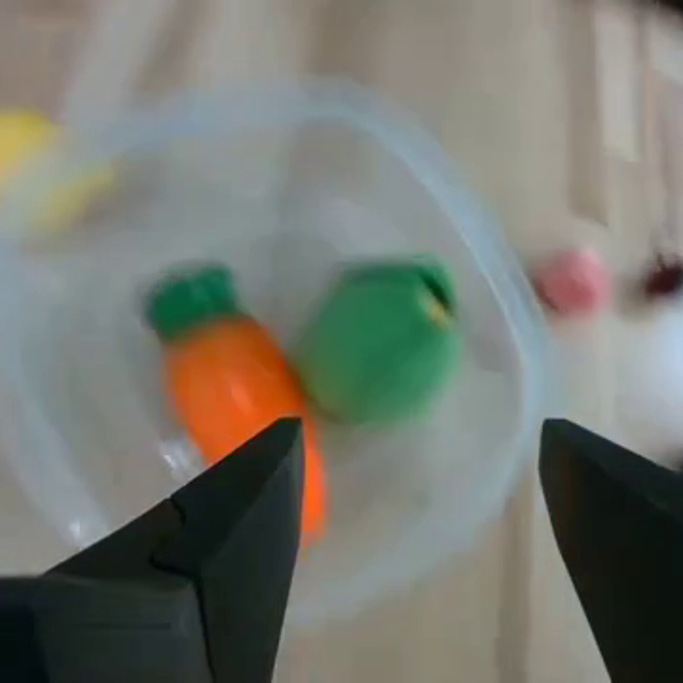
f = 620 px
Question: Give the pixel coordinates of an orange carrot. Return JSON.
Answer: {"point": [241, 406]}

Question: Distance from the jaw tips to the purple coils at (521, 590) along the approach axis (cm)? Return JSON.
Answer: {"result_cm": null}

